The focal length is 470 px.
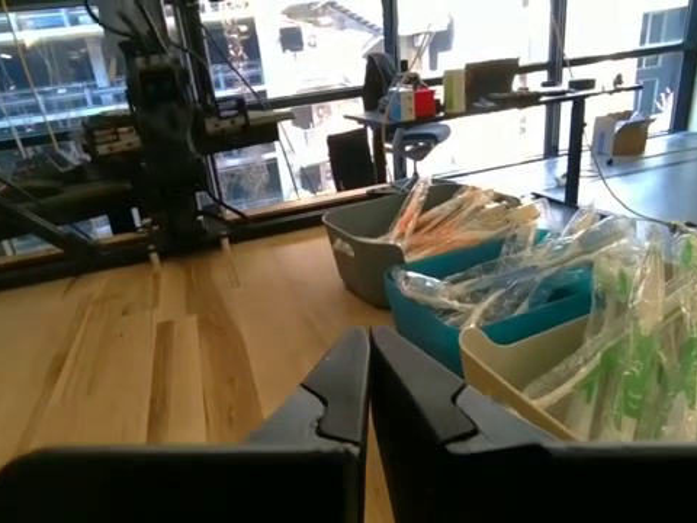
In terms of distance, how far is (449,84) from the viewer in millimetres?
2419

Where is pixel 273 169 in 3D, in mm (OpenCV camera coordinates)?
(-593, -726, 3675)

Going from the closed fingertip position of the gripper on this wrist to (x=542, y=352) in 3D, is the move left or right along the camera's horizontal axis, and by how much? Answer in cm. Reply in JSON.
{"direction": "right", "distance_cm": 12.7}

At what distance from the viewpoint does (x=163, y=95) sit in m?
0.53

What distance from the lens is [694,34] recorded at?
15.315 feet

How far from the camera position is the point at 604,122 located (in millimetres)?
4386

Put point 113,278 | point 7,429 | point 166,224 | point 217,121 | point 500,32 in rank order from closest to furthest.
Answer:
point 7,429
point 217,121
point 113,278
point 166,224
point 500,32

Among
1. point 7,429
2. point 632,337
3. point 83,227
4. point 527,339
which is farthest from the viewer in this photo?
point 83,227

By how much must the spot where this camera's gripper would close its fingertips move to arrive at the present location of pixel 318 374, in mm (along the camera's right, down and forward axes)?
(-11, 1, -31)

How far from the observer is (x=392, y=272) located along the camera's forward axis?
15.72 inches

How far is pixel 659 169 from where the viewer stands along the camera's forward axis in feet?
12.35

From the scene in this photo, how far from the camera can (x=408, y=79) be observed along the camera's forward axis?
8.404 feet

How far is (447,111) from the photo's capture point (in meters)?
2.42

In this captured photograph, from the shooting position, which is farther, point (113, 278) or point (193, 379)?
point (113, 278)

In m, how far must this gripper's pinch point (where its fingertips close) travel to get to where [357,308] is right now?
0.39

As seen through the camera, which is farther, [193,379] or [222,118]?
[222,118]

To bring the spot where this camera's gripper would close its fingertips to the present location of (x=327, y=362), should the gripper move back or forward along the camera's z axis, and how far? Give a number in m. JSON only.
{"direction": "back", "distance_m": 0.026}

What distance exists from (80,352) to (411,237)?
36.5 centimetres

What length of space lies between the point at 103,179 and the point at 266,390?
81.0 cm

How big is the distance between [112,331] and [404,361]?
0.50m

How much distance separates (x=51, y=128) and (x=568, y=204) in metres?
3.66

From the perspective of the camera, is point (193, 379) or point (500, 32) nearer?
point (193, 379)

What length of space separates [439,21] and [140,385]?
402.2cm

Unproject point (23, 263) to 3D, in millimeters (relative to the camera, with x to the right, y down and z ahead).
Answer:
(-503, 3, 699)

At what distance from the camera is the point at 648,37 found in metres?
4.54

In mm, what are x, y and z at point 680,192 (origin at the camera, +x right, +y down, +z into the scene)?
(2211, -460, 3197)

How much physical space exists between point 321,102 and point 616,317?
3.61 metres
